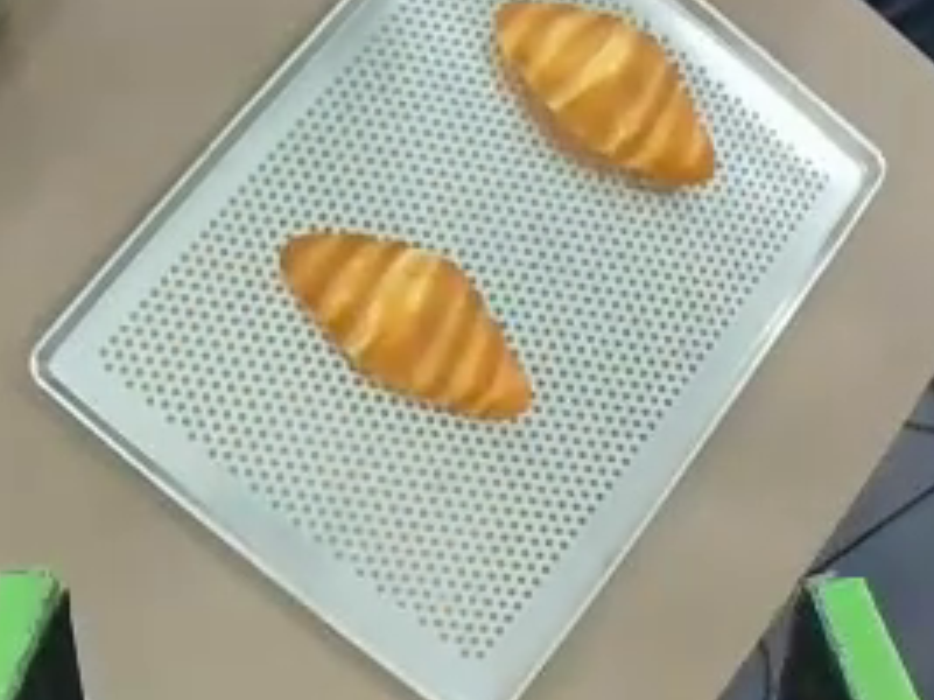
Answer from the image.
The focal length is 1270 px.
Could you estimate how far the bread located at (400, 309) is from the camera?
62.2 centimetres.
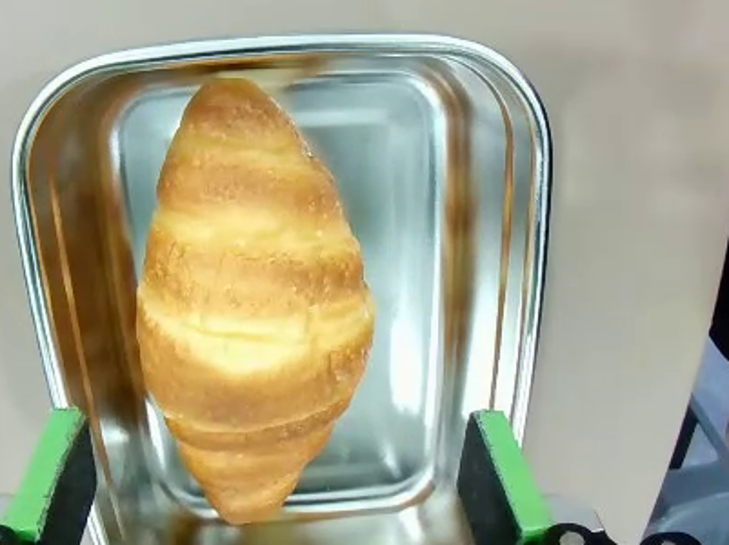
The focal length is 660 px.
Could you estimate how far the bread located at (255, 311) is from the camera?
16.4 centimetres.
